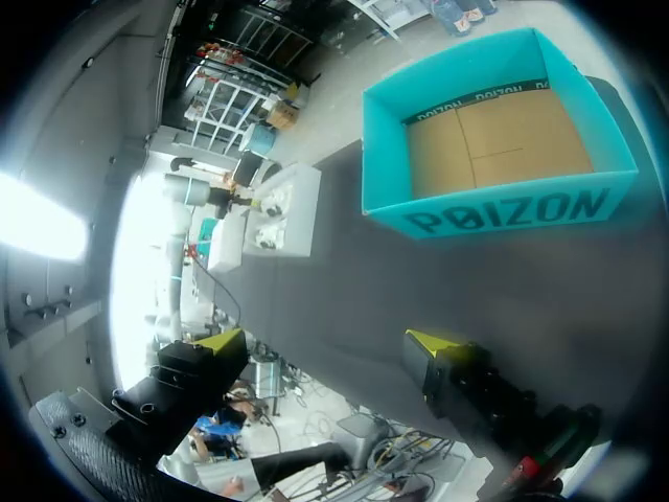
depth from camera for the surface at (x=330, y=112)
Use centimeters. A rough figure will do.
~222 cm

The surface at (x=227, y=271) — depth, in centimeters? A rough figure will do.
~142 cm

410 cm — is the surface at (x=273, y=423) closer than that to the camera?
Yep

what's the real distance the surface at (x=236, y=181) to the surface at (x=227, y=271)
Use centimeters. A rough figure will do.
~80 cm

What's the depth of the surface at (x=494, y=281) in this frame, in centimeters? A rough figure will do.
~28 cm

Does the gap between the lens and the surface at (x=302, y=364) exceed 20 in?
Yep

